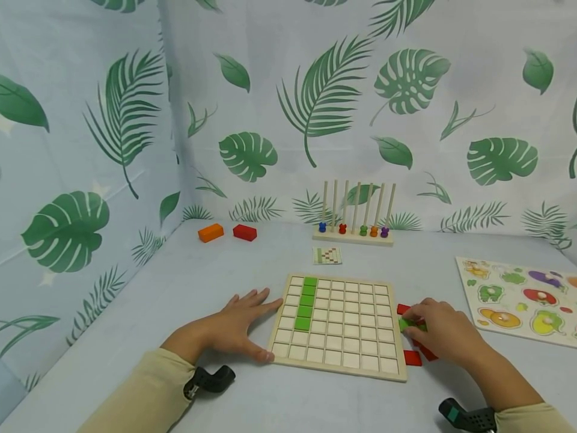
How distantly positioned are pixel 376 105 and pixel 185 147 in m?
0.471

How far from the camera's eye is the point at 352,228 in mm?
766

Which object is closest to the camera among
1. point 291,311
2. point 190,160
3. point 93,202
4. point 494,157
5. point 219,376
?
point 219,376

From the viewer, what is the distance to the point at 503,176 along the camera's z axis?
0.659m

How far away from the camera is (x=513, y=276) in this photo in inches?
24.47

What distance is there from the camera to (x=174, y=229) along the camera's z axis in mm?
832

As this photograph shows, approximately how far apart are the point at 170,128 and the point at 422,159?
57.0 cm

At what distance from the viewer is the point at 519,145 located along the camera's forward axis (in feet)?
1.958

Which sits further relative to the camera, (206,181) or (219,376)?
(206,181)

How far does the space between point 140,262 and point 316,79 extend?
59.5 cm

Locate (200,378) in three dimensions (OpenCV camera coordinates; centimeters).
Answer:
(-12.3, 25.2, 41.1)

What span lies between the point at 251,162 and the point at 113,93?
0.321 meters

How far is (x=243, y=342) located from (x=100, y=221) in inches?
12.91

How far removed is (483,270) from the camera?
0.640 metres

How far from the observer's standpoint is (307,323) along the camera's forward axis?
20.77 inches

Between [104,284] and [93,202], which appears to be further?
[104,284]

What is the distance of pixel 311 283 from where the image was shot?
0.621 m

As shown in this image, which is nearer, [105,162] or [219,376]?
[219,376]

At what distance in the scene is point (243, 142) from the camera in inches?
27.54

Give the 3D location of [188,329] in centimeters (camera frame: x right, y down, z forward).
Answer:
(-15.2, 18.9, 44.5)

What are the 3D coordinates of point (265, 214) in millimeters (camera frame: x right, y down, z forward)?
(-66, -6, 838)

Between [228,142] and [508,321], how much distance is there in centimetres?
70.8

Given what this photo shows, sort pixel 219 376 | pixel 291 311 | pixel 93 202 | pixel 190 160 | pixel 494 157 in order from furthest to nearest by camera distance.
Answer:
1. pixel 190 160
2. pixel 494 157
3. pixel 291 311
4. pixel 93 202
5. pixel 219 376
